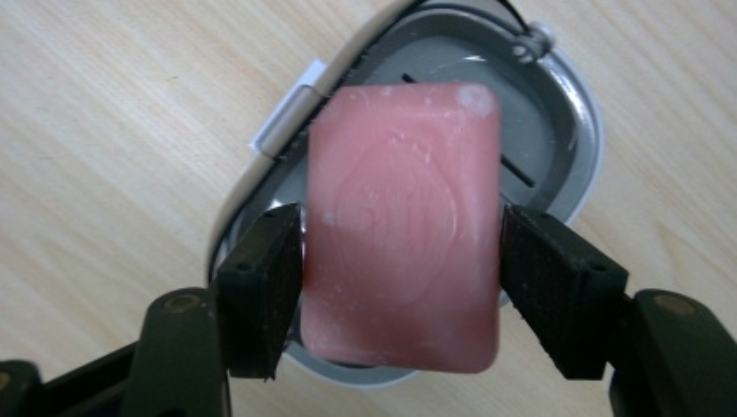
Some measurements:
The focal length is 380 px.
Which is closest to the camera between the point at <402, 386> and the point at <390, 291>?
point at <390, 291>
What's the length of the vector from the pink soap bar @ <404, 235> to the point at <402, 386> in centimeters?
12.3
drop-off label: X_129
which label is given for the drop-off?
The drop-off label is X_129.
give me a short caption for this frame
A gripper's black jaws on either side of a pink bar above a grey dish.
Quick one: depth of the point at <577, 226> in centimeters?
16.7
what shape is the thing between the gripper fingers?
rectangular with rounded corners
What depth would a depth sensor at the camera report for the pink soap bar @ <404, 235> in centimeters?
8.9
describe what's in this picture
A wrist-camera view of a pink, soap-like bar between two black gripper fingers, with a grey dish under it on a light wood-grain surface.
